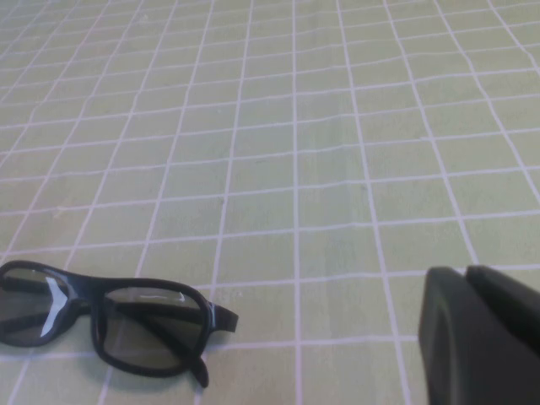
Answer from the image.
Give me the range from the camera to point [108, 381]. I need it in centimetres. 30.4
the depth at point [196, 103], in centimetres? 50.4
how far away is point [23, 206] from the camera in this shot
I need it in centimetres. 42.3
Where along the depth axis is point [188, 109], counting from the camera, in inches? 19.6
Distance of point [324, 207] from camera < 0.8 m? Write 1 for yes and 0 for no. 1
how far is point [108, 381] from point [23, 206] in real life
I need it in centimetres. 19.1
